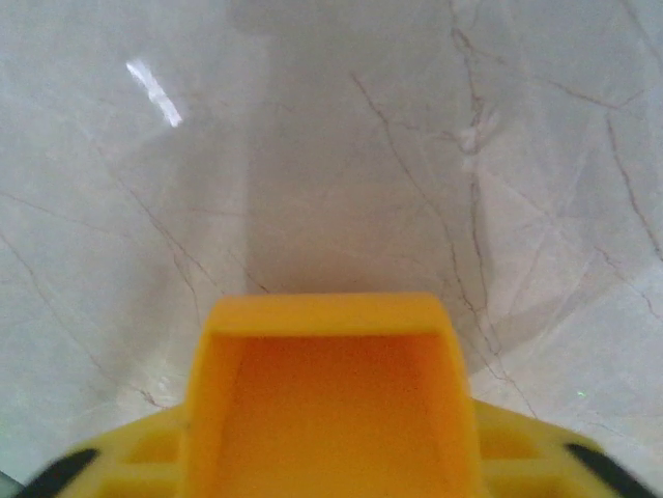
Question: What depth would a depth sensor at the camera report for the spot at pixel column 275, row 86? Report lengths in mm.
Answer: 58 mm.

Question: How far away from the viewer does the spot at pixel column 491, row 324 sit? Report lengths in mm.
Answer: 79 mm.

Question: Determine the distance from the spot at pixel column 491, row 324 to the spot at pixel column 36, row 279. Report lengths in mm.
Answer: 88 mm.

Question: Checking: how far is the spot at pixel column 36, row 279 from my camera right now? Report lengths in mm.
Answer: 76 mm.

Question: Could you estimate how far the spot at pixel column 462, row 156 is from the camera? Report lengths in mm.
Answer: 63 mm.

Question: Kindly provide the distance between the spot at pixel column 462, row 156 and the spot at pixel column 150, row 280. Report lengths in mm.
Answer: 59 mm.

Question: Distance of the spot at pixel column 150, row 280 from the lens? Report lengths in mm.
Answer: 76 mm.

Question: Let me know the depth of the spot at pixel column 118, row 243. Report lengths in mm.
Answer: 72 mm.

